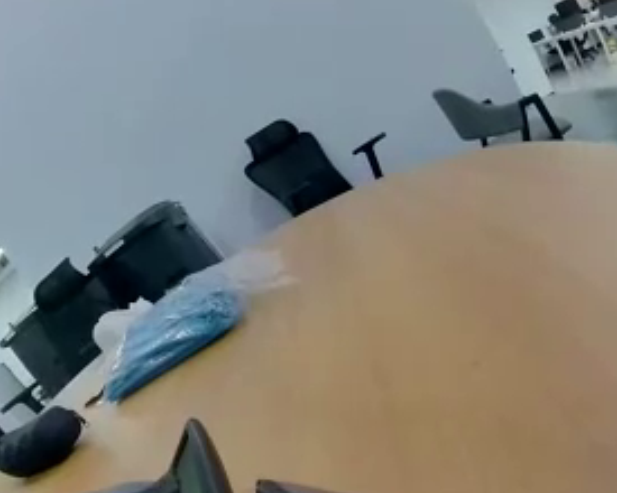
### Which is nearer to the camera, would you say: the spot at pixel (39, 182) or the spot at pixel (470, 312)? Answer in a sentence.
I'd say the spot at pixel (470, 312).

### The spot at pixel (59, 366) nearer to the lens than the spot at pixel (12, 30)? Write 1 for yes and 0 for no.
1

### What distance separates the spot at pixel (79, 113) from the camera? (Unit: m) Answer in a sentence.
It's roughly 1.88 m from the lens.

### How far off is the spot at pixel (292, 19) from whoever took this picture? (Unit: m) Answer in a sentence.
I'd estimate 2.00 m.

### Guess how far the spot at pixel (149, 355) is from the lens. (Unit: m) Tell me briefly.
About 0.36 m from the camera.

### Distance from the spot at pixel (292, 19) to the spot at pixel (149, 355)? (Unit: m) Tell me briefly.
Around 2.26 m, point to point.

